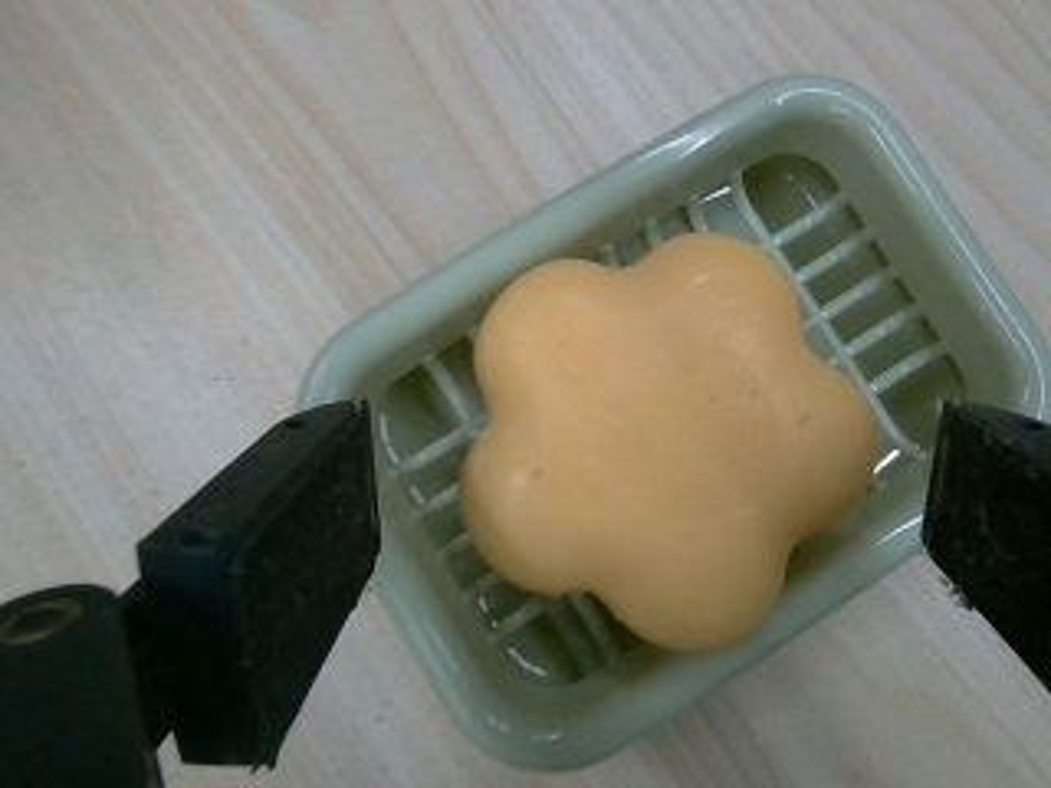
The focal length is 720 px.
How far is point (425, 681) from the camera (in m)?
0.15
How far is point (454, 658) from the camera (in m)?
0.12
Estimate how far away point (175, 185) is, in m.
0.16
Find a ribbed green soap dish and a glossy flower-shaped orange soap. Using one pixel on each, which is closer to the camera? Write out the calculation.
Ribbed green soap dish: at (960, 310), depth: about 13.4 cm
Glossy flower-shaped orange soap: at (668, 435), depth: about 10.3 cm
Compare the depths: 10.3 < 13.4
Closer to the camera: glossy flower-shaped orange soap
